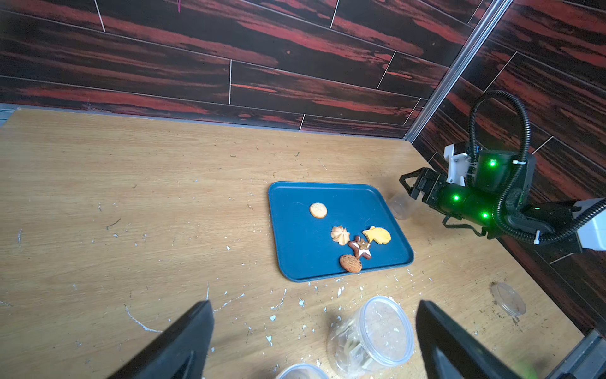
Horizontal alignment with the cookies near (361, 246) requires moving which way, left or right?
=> right
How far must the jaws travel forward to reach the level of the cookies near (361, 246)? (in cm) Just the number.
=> 27.2
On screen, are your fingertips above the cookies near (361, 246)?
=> no
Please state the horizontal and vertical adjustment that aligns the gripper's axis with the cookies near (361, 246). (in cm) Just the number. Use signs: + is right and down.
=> 10.2, 19.8
